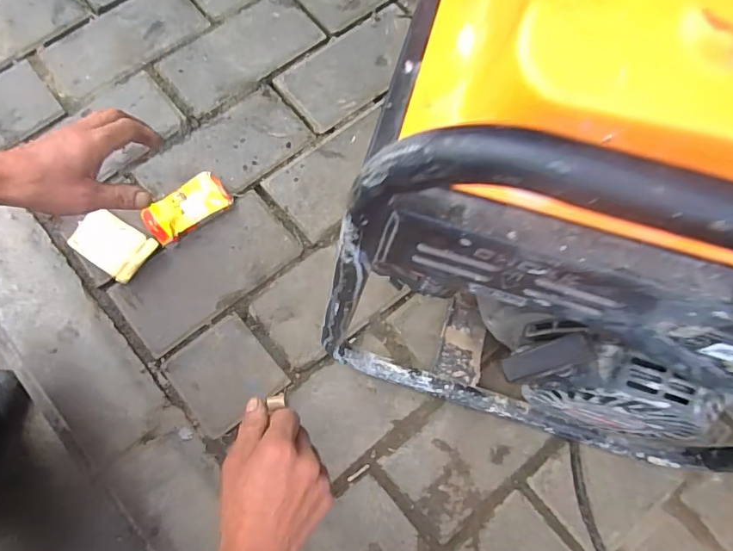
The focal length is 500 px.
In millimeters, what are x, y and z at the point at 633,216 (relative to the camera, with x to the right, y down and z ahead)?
(97, -21, 202)

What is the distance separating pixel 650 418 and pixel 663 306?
198 mm

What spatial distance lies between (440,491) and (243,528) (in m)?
0.300

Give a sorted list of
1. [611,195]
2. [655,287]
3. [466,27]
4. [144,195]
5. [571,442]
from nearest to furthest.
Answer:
[611,195]
[655,287]
[466,27]
[144,195]
[571,442]

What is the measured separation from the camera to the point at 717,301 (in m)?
0.274

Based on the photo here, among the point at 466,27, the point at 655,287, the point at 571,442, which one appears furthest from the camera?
the point at 571,442

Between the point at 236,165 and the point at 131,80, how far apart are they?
0.731 feet

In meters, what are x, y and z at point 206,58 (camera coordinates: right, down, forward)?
(-0.244, -0.323, 0.757)

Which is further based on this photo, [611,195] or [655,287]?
[655,287]

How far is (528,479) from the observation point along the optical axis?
1.983 feet

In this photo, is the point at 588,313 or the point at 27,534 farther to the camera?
the point at 27,534

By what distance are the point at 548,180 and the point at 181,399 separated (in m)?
0.519

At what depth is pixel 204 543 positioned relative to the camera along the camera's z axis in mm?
527

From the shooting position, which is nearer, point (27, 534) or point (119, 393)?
point (119, 393)

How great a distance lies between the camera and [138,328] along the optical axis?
0.614m

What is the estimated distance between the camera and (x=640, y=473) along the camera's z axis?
624 mm

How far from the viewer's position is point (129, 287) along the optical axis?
62.9 centimetres

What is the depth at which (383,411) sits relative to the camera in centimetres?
60.6

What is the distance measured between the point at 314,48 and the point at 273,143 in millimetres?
178

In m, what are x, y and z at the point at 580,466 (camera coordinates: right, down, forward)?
(0.249, 0.228, 0.614)

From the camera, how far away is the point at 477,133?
0.664 ft

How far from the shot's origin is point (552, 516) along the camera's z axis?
592 millimetres

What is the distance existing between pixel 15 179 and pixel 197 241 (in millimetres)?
262
